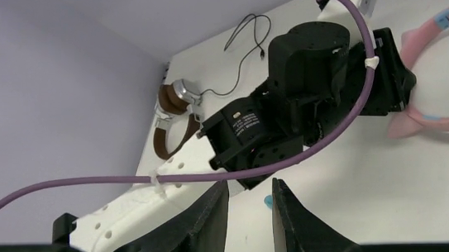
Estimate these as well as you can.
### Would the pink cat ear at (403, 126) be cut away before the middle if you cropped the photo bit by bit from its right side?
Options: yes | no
yes

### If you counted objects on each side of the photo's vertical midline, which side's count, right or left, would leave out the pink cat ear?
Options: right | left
left

